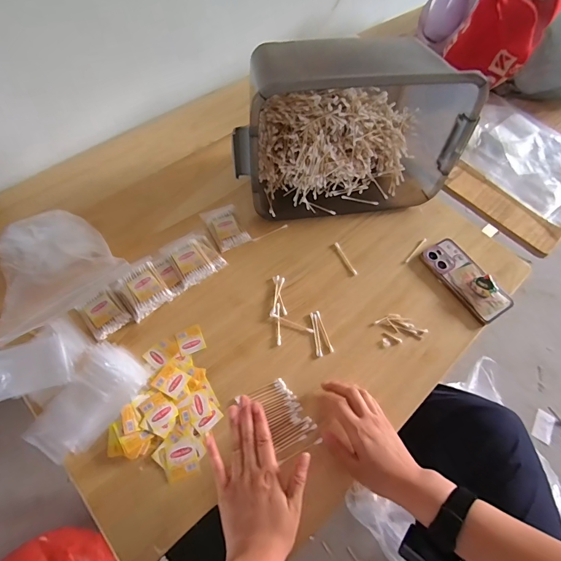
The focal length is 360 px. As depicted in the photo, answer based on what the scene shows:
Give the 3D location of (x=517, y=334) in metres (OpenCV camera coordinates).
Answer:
(0.814, 0.185, 1.222)

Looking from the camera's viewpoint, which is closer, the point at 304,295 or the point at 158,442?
the point at 158,442

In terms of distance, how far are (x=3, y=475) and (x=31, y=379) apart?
68.5cm

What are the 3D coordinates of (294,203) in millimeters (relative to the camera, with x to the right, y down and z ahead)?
(26, -148, 682)

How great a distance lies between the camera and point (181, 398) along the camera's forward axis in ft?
1.663

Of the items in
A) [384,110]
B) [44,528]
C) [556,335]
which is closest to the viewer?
[384,110]

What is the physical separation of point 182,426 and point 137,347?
0.454 feet

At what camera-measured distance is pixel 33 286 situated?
54.0cm

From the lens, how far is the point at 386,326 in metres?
0.586

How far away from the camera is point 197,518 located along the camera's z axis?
44.9cm

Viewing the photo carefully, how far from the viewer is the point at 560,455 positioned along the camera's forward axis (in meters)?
1.044

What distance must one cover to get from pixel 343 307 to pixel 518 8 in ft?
2.385

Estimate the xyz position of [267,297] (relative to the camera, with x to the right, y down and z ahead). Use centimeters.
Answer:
(-2.2, 2.9, 59.6)

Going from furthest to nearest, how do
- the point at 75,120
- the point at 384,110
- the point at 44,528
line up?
the point at 44,528 > the point at 75,120 > the point at 384,110

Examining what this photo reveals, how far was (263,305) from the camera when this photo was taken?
1.934 feet

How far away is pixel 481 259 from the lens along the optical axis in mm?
662

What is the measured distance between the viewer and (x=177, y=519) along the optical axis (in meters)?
0.445

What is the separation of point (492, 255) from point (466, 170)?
24.9 centimetres

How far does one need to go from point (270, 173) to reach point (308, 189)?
0.078m

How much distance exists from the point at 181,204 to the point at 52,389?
0.376 m

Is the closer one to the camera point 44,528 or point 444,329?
point 444,329

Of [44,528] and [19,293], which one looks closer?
[19,293]

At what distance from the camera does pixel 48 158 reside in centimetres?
72.5
